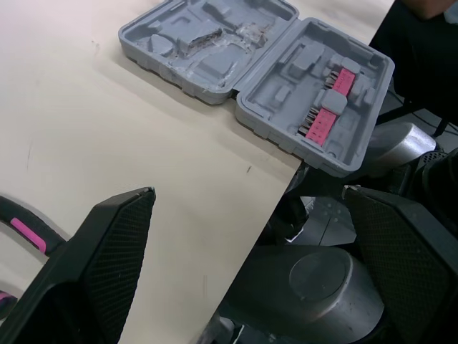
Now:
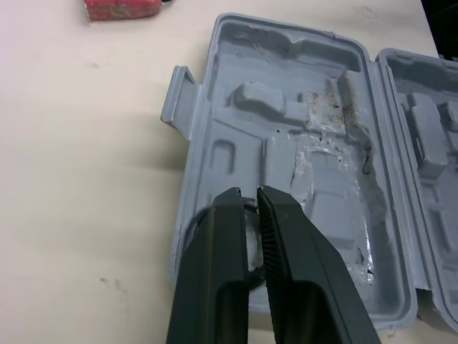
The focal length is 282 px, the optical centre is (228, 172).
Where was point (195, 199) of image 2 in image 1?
[152, 24]
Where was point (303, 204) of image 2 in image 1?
[208, 55]
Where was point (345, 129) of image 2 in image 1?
[258, 41]
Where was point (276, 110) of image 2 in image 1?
[221, 13]
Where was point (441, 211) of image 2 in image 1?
[286, 87]
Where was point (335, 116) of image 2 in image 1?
[258, 35]
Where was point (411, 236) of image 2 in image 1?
[253, 79]
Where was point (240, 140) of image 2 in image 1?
[193, 20]
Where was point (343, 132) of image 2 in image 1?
[256, 42]
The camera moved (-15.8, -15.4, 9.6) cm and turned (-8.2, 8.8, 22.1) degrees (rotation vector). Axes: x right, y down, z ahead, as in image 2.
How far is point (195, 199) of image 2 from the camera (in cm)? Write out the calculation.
Match in image 1: (152, 24)
Lens distortion: small
Without the rotation = (152, 24) rotated by (8.2, -8.8, -22.1) degrees = (26, 12)
Disparity in y = 12 - 199 = -187 px
Pixels from centre = 12 - 172 = -160 px
Depth = (focal length * move down - pixels from centre * move ahead) / disparity = (282 * (-15.4) - (-160) * 9.6) / (-187) = (-4342.8 - (-1536)) / (-187) = -2806.8 / (-187) = 15.0 cm
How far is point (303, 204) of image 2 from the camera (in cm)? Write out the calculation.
Match in image 1: (208, 55)
Lens distortion: small
Without the rotation = (208, 55) rotated by (8.2, -8.8, -22.1) degrees = (105, 27)
Disparity in x = 105 - 303 = -198 px
Pixels from centre = 105 - 228 = -123 px
Depth = (focal length * move right - pixels from centre * move ahead) / disparity = (282 * (-15.8) - (-123) * 9.6) / (-198) = (-4455.6 - (-1180.8)) / (-198) = -3274.8 / (-198) = 16.5 cm
